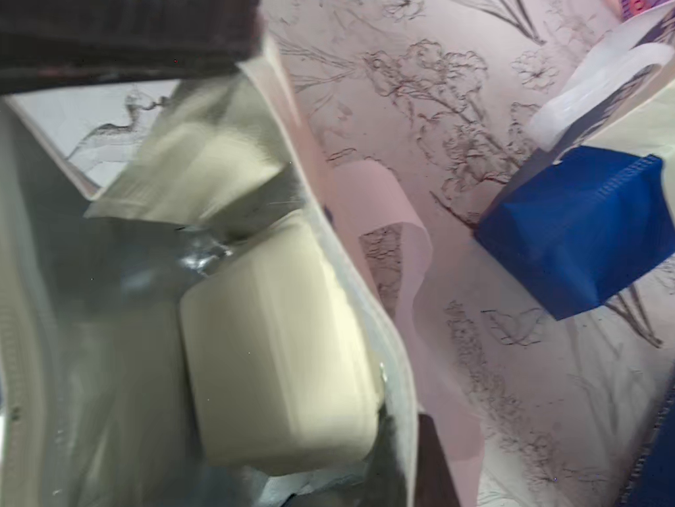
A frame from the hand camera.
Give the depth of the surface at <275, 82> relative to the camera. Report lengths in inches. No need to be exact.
3 in.

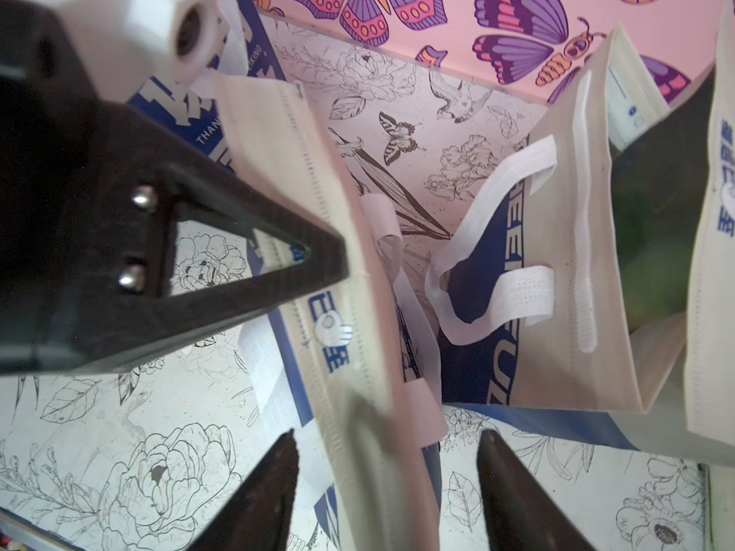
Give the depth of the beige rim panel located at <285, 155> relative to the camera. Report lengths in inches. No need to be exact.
5 in.

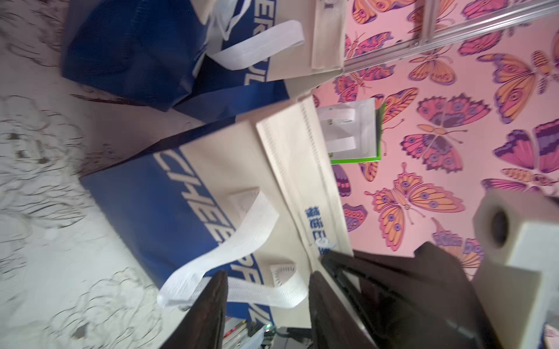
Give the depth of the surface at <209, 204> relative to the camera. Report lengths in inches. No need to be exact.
6 in.

